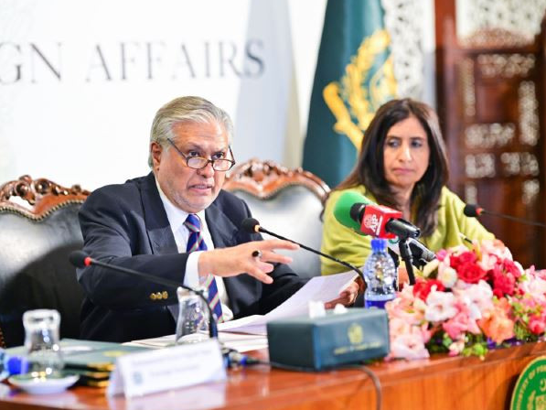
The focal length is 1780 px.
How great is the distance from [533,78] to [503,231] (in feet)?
2.91

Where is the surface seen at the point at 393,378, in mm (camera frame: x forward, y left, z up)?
(3457, -235, -337)

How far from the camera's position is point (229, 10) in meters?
8.27

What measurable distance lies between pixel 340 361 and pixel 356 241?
2787 millimetres

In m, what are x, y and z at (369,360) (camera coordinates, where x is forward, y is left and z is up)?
(3.61, -0.20, -0.31)

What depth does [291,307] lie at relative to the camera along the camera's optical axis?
4373 mm

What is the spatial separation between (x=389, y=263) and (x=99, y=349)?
36.3 inches

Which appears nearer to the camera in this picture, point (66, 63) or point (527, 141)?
point (66, 63)

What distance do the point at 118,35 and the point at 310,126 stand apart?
1.42 metres

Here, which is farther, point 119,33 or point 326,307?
point 119,33

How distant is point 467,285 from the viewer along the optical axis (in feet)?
12.6

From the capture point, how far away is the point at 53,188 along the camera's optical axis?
5.58 meters

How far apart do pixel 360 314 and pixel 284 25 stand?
537 cm

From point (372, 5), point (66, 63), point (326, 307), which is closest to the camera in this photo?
point (326, 307)

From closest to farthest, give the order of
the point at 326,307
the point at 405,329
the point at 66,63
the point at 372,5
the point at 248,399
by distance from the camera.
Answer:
the point at 248,399
the point at 405,329
the point at 326,307
the point at 66,63
the point at 372,5

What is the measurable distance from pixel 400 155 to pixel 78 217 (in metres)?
1.60

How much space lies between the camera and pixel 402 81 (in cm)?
974

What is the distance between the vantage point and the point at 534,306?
394 cm

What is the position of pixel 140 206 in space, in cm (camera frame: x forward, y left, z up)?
(509, 38, 0)

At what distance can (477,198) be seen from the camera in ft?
33.2

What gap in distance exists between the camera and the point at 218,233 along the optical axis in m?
5.35

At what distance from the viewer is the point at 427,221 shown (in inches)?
259
